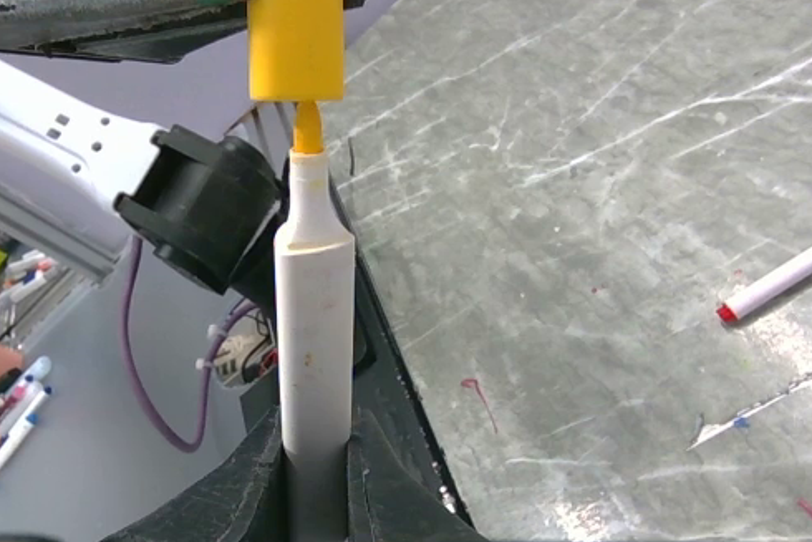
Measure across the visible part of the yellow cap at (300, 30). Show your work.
Actual size ~ 1.2 cm
Edges: (249, 30), (342, 30)
Apparent size = 342 - 249 = 93 px
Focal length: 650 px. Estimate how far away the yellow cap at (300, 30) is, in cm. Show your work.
Depth = focal length * actual size / apparent size = 650 * 1.2 / 93 = 8.4 cm
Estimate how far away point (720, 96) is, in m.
0.347
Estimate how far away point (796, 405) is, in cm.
26.3
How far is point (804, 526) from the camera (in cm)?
24.4
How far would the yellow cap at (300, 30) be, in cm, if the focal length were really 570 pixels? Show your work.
Depth = focal length * actual size / apparent size = 570 * 1.2 / 93 = 7.4 cm
